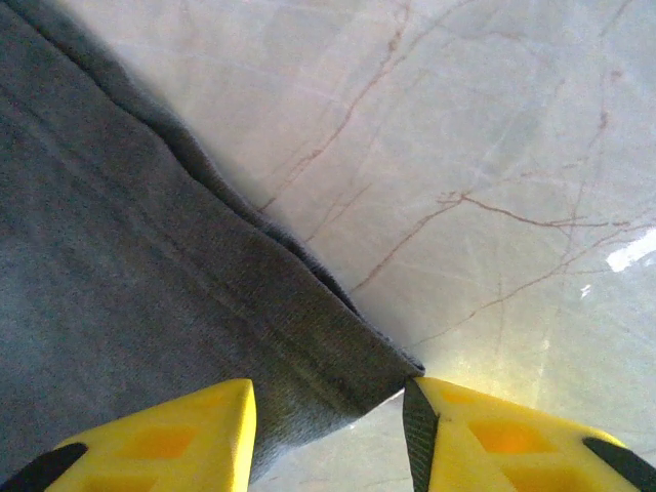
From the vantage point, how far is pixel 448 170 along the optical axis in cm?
7.2

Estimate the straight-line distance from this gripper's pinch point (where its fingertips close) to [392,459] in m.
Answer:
0.026

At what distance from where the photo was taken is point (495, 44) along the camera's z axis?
6.3 cm

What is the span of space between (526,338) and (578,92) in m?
0.046

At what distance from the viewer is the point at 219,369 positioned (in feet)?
0.327

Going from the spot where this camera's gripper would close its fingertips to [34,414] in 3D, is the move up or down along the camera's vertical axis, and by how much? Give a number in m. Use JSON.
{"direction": "down", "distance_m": 0.021}

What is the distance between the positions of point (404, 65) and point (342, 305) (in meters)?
0.048

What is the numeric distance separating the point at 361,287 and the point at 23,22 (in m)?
0.092

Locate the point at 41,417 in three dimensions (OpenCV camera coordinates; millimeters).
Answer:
(-93, 56, 132)

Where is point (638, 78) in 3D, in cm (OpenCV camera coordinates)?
(4.7, -2.5, 6.0)

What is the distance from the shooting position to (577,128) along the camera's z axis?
6.4cm

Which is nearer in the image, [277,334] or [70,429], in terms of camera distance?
[277,334]

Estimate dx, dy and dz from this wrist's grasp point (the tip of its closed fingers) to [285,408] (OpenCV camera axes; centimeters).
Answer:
(-1.0, 0.3, 0.3)

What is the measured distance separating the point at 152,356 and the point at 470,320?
8.1 cm

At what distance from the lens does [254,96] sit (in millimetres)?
78

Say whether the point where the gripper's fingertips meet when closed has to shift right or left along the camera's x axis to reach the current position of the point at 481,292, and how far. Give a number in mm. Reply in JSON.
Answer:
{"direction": "right", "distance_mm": 30}

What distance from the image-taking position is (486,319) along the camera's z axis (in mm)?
81

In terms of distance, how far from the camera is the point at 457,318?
0.270 ft

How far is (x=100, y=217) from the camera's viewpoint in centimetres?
9.7

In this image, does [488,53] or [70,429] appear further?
[70,429]

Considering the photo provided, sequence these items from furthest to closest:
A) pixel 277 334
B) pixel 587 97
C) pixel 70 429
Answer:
pixel 70 429, pixel 277 334, pixel 587 97

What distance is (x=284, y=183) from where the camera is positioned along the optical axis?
0.083 m

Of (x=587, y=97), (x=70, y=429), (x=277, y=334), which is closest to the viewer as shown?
(x=587, y=97)

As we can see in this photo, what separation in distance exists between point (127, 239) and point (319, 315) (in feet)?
0.165

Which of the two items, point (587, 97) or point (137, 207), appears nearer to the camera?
point (587, 97)

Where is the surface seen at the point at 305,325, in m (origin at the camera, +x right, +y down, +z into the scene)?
(-0.004, 0.017, 0.089)
